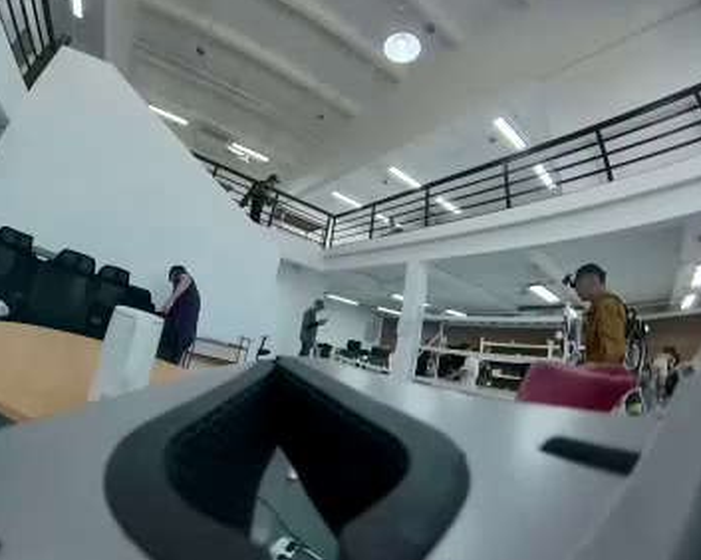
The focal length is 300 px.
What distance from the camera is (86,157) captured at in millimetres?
2335

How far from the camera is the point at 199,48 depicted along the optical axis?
4056 millimetres

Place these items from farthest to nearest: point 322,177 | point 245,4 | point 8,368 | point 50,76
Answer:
1. point 322,177
2. point 245,4
3. point 50,76
4. point 8,368

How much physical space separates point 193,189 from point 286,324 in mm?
4312

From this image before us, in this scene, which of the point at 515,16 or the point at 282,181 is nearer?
the point at 515,16

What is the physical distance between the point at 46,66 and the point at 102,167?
5.480ft

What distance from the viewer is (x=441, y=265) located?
15.503 ft

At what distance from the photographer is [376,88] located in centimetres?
588.8

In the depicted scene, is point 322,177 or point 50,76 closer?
point 50,76

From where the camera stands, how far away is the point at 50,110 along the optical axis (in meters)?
1.958

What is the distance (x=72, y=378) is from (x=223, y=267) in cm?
306.0

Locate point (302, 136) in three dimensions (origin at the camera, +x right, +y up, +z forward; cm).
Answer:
(-118.4, 389.9, 747.6)

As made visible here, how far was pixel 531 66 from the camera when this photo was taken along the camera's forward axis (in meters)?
3.820

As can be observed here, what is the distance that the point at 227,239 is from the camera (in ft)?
11.682

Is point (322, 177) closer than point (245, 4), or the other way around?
point (245, 4)

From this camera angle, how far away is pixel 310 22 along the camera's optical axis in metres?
4.277

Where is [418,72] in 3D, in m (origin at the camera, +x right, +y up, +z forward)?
(1.583, 4.076, 5.279)

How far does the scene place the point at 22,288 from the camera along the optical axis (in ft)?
5.067

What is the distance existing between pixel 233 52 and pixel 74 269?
18.613 feet

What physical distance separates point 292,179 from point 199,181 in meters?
5.873

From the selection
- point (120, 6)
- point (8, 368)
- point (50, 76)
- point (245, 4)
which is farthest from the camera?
point (245, 4)

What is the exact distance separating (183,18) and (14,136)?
4120mm

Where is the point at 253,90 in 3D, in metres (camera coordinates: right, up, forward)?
(-2.154, 4.473, 5.897)
